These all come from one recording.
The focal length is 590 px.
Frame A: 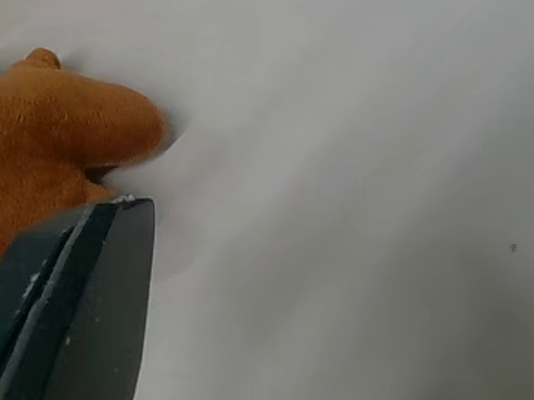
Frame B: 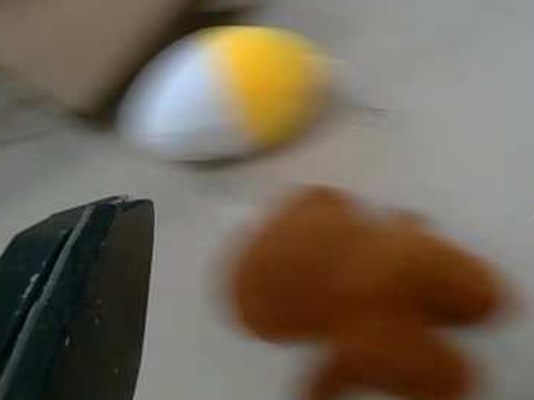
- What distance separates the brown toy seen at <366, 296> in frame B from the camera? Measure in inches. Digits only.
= 7.2
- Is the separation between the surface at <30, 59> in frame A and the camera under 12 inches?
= yes
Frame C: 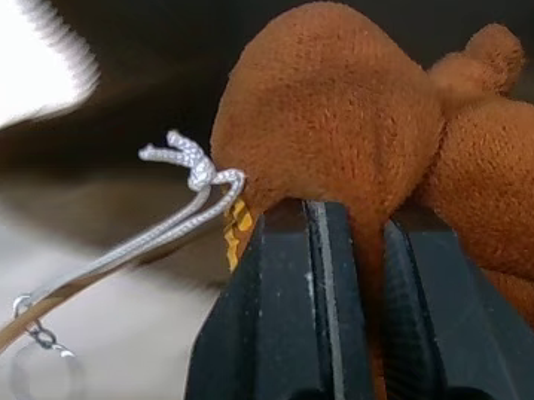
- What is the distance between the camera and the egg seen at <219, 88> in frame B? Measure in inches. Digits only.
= 10.1
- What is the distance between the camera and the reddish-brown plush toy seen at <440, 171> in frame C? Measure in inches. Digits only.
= 3.9
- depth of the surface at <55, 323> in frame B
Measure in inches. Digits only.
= 2.5
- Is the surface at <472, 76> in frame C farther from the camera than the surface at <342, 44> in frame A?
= no
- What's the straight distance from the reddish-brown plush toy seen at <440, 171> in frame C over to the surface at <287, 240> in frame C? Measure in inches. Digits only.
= 1.4
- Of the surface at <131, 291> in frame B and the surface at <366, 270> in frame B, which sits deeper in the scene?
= surface at <366, 270> in frame B
